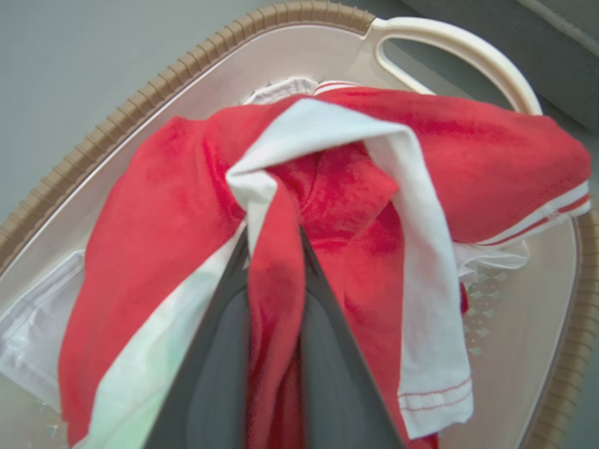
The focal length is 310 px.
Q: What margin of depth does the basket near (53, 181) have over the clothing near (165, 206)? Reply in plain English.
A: 0.02 m.
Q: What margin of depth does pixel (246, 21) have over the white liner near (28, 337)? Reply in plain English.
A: 0.03 m.
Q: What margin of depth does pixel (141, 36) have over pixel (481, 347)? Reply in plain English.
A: 0.12 m.
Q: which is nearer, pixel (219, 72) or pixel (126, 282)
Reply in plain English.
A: Pixel (126, 282) is nearer the lens.
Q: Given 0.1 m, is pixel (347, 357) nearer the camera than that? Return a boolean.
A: true
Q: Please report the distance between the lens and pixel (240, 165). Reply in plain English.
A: About 0.08 m.
